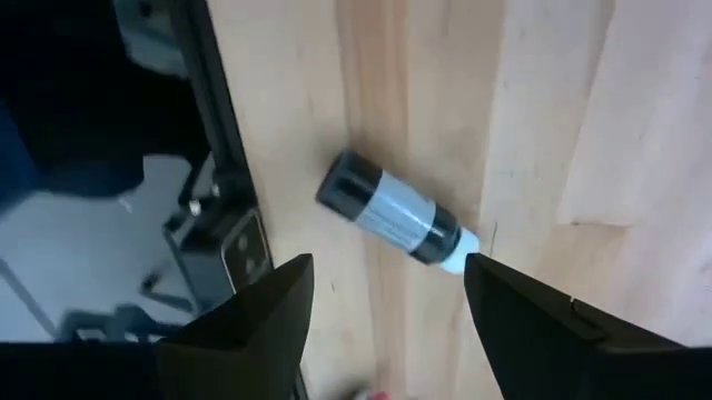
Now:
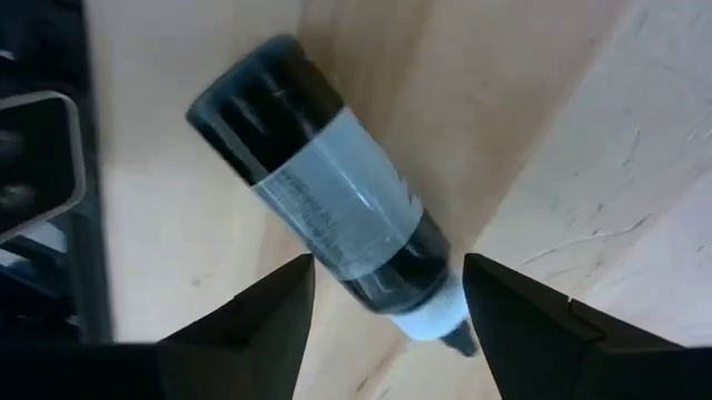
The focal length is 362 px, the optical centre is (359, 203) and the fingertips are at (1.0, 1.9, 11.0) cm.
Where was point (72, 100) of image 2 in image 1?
[255, 211]
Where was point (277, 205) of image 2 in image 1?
[369, 227]
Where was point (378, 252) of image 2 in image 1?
[420, 235]
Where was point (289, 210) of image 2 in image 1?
[376, 227]
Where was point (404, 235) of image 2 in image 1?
[428, 223]
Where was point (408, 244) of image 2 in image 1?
[433, 228]
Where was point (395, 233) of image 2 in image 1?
[423, 224]
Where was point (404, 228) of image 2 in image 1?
[427, 220]
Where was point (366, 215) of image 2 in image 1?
[409, 217]
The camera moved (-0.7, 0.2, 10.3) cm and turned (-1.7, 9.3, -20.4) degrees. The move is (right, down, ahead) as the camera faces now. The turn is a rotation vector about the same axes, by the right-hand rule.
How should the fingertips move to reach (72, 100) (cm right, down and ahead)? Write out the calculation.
Match in image 1: (255, 211)
Lens distortion: small
With the camera's turn undone = (255, 211) rotated by (1.7, -9.3, 20.4) degrees = (195, 151)
Shift in x = 195 - 72 = 123 px
Pixels from centre = 195 - 359 = -164 px
Depth = (focal length · move right - pixels from centre · move ahead) / shift = (362 · (-0.7) - (-164) · 10.3) / 123 = (-253.4 - (-1689.2)) / 123 = 1435.8 / 123 = 11.7 cm
Right of the camera = (x - centre x) · depth / focal length = (72 - 359) · 11.7 / 362 = -9.3 cm
Down from the camera = (y - centre y) · depth / focal length = (100 - 203) · 11.7 / 362 = -3.3 cm
Offset = (right, down, depth) - fingertips = (-9.3, -3.3, 11.7) - (1.0, 1.9, 11.0) = (-10.3, -5.2, 0.7) cm
Between the fingers? no
